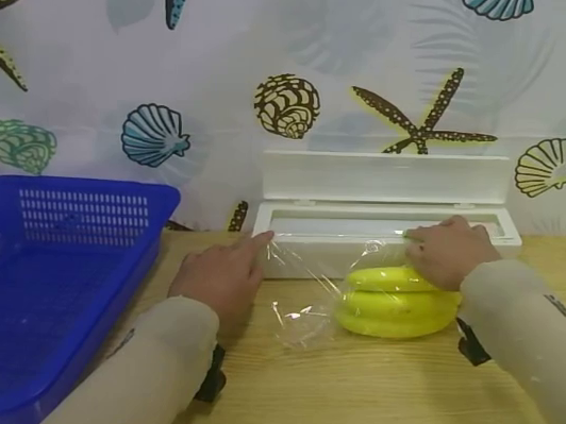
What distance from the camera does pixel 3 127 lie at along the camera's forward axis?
0.72m

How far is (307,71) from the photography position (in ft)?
2.09

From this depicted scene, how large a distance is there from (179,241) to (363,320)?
0.968 feet

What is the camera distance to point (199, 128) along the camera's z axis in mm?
709

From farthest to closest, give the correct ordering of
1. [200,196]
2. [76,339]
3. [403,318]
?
[200,196], [403,318], [76,339]

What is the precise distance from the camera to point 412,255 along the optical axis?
1.885ft

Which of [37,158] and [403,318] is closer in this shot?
[403,318]

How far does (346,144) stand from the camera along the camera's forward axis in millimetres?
687

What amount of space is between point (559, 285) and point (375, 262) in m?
0.29

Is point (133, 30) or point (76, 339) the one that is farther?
point (133, 30)

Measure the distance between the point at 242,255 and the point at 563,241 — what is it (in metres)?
0.49

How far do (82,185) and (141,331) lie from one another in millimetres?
334

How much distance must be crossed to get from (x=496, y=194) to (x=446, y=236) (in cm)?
18.8

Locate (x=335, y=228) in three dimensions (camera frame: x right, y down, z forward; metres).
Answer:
(0.070, 0.025, 0.725)

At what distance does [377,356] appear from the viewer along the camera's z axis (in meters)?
0.61

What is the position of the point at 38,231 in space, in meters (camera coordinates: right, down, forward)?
(-0.319, 0.025, 0.789)

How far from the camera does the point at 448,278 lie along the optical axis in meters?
0.53

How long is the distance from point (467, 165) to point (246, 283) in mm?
334

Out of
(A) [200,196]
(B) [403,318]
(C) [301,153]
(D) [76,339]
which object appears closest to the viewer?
(D) [76,339]

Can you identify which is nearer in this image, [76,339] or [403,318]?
[76,339]

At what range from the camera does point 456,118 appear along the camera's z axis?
65.1cm

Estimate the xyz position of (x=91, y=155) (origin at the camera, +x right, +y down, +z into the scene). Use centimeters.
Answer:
(-24.5, -8.4, 74.4)

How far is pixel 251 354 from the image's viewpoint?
629mm
